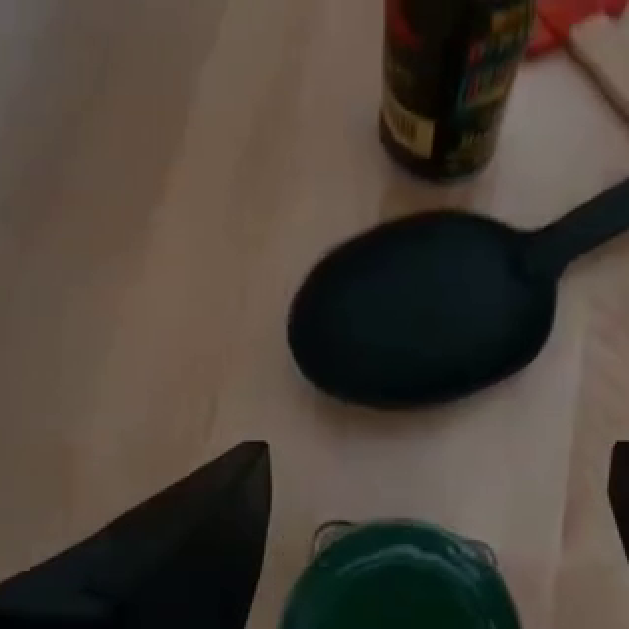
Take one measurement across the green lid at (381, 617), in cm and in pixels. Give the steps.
Physical size ≈ 4.2 cm
Edges: (282, 617), (516, 617)
Size in pixels = 516 - 282 = 234 px
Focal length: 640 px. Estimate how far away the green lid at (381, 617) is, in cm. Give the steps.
Distance = focal length · physical size / size in pixels = 640 · 4.2 / 234 = 11.5 cm
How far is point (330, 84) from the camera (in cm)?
27.0
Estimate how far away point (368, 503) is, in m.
0.225
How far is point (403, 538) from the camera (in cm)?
11.9
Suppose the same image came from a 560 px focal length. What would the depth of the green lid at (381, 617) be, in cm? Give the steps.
Distance = focal length · physical size / size in pixels = 560 · 4.2 / 234 = 10.1 cm
